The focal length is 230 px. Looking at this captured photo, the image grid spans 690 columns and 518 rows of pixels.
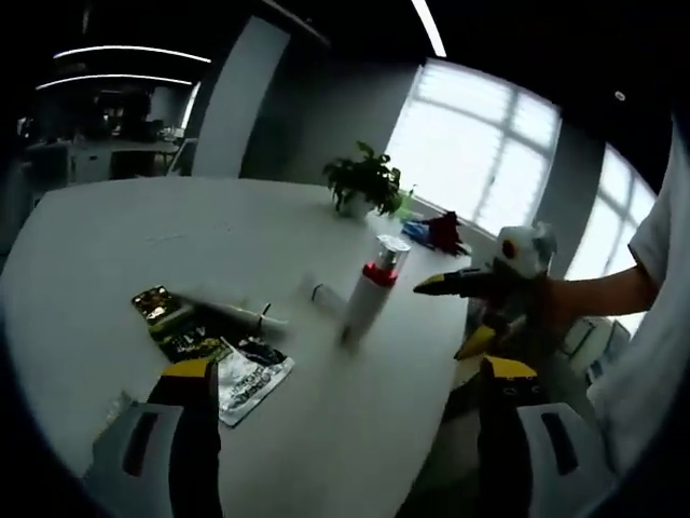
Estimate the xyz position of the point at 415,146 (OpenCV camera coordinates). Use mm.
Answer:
(739, -1263, 2276)

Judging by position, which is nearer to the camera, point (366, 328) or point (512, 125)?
point (366, 328)

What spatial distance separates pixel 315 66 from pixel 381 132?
1.66 meters

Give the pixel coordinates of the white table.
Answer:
(130, 232)

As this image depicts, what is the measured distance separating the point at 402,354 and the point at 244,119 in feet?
10.01

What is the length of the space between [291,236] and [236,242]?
0.560 ft

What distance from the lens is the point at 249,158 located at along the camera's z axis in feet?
10.73

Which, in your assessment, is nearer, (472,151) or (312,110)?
(472,151)

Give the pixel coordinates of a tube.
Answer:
(243, 315)

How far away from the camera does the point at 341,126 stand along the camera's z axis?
2.54 metres

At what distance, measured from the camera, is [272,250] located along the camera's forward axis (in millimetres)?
498

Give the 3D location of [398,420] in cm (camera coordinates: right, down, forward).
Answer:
(5.8, 19.5, 22.1)

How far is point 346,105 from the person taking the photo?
2.45 m

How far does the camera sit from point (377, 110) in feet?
7.55

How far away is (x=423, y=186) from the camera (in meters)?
2.35

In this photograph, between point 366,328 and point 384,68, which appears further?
point 384,68

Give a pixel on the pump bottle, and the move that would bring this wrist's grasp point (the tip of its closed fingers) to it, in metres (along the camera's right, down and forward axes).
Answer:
[370, 288], offset (0.026, -0.016, 0.141)

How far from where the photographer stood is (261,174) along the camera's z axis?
127.39 inches

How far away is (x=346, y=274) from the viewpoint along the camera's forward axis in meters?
0.52

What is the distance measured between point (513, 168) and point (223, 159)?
11.048 ft
